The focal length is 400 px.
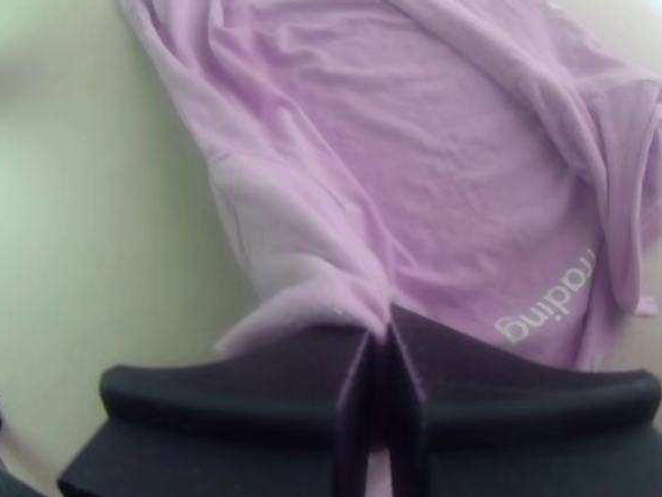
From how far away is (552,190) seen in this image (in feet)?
0.682

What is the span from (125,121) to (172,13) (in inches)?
3.21

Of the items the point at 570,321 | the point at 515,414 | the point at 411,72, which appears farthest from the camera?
the point at 411,72

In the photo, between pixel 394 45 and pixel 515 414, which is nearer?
pixel 515 414

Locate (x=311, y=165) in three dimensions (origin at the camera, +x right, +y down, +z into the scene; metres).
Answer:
(-0.010, -0.041, 0.198)

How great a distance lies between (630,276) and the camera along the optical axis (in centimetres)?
17.5

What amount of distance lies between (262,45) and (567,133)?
20.4 cm

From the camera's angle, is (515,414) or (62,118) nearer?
(515,414)

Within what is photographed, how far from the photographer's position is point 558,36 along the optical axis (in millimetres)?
223

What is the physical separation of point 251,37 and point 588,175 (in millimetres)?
232

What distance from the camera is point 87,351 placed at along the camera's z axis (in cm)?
21.9

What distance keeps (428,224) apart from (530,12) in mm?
187

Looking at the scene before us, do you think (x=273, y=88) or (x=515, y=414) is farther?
(x=273, y=88)

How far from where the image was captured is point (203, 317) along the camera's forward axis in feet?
0.712

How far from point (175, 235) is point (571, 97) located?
0.841ft

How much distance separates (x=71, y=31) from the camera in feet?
0.880

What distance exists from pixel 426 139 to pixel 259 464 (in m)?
0.211

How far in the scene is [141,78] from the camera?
0.248 m

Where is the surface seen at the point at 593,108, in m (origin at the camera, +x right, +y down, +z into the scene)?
(0.167, -0.088, 0.202)

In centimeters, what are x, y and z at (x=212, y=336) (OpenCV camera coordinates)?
(-6.8, 5.0, 21.5)

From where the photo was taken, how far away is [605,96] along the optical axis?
0.198m

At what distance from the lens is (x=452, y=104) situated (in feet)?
0.734

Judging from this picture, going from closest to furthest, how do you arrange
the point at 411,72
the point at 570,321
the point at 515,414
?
the point at 515,414 < the point at 570,321 < the point at 411,72
